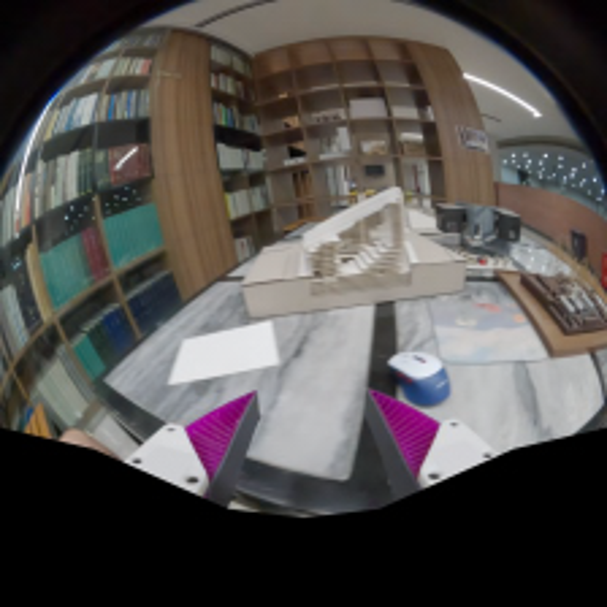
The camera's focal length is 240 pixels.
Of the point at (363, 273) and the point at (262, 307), the point at (363, 273) is higher.
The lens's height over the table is 263 mm.
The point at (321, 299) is 30 mm above the table.
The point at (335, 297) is 32 mm above the table.
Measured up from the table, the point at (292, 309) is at 16 mm.
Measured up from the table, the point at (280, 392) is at 0 mm.
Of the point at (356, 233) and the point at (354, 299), the point at (354, 299) is lower.
